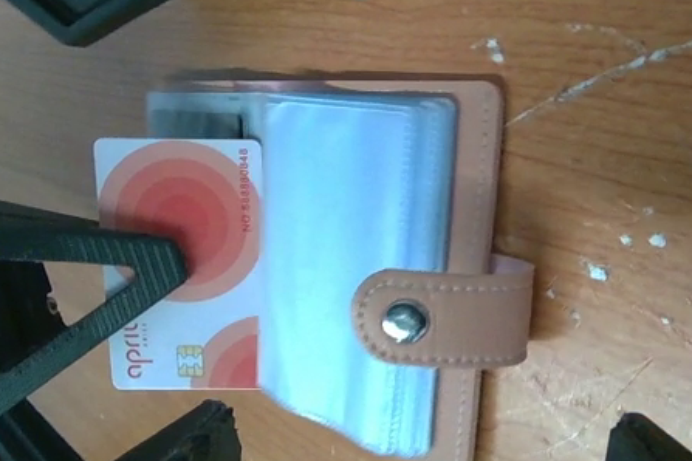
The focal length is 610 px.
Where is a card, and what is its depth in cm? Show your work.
Position in the image: (191, 192)
Edge pixels: (178, 140), (178, 389)
Span in the image = 389 - 140 = 249 px
True span ≈ 8.4 cm
Depth = focal length · true span / span in the image = 610 · 8.4 / 249 = 20.6 cm
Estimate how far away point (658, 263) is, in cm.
12.5
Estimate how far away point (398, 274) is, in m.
0.129
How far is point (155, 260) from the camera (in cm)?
19.1
